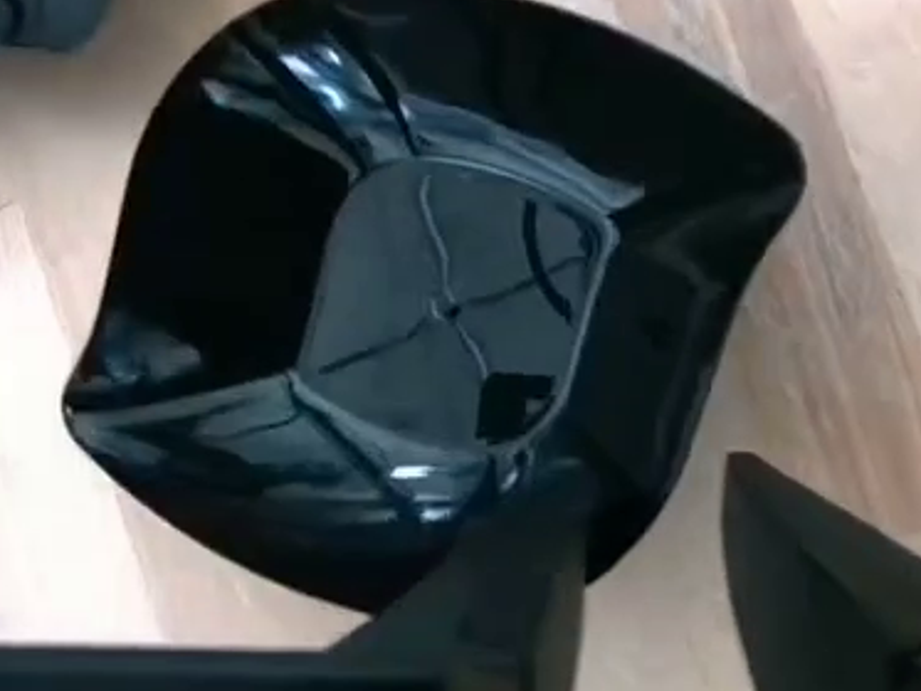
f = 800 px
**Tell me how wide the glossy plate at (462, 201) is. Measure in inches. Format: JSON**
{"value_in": 3.3}

